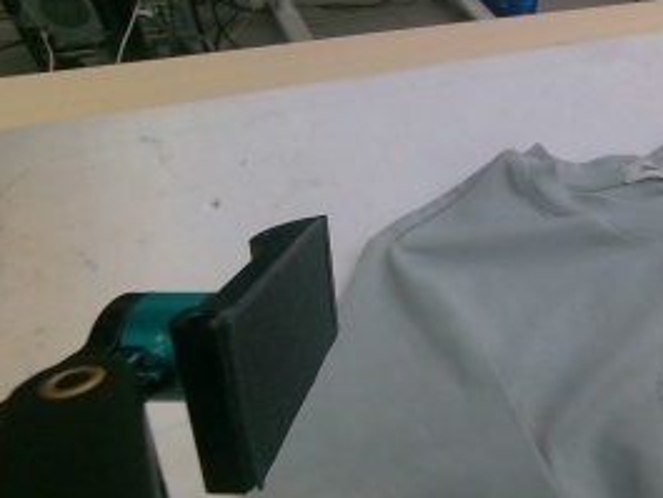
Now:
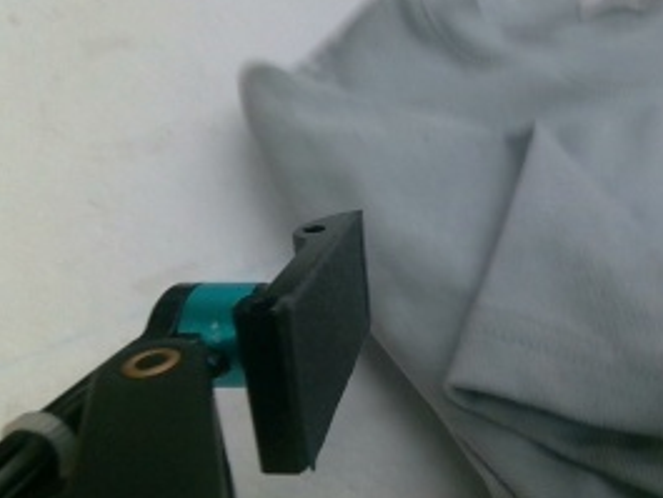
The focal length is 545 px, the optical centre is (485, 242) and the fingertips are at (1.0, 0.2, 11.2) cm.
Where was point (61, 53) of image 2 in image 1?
[275, 187]
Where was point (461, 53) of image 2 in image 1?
[544, 204]
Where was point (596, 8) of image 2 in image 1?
[636, 177]
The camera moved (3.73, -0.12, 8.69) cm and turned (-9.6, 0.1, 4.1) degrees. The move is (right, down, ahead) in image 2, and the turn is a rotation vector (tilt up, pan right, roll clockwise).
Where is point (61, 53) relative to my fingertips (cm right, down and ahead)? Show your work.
Same point in image 1: (275, 187)
Lens distortion: small
With the camera's turn undone = (275, 187) rotated by (9.6, -0.1, -4.1) degrees = (261, 108)
Disparity in x = 261 − 61 = 200 px
Pixels from centre = 261 − 485 = -224 px
Depth = (focal length × move right − pixels from centre × move ahead) / disparity = (545 × 3.73 − (-224) × 8.69) / 200 = (2032.85 − (-1946.56)) / 200 = 3979.41 / 200 = 19.9 cm
Right of the camera ≈ -15.7 cm
Down from the camera ≈ -7.0 cm
Offset = (right, down, depth) − fingertips = (-15.7, -7.0, 19.9) − (1.0, 0.2, 11.2) = (-16.7, -7.2, 8.7) cm
Would the fingertips close on that exact spot? no
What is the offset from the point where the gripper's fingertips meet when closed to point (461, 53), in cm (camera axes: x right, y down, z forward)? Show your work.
Same point in image 1: (544, 204)
Lens distortion: small
With the camera's turn undone = (544, 204) rotated by (9.6, -0.1, -4.1) degrees = (538, 106)
Disparity in x = 538 − 461 = 77 px
Pixels from centre = 538 − 485 = 53 px
Depth = (focal length × move right − pixels from centre × move ahead) / disparity = (545 × 3.73 − 53 × 8.69) / 77 = (2032.85 − 460.57) / 77 = 1572.28 / 77 = 20.4 cm
Right of the camera = (x − centre x) × depth / focal length = (461 − 485) × 20.4 / 545 = -0.9 cm
Down from the camera = (y − centre y) × depth / focal length = (53 − 242) × 20.4 / 545 = -7.1 cm
Offset = (right, down, depth) − fingertips = (-0.9, -7.1, 20.4) − (1.0, 0.2, 11.2) = (-1.9, -7.3, 9.2) cm
Would the fingertips close on that exact spot? no
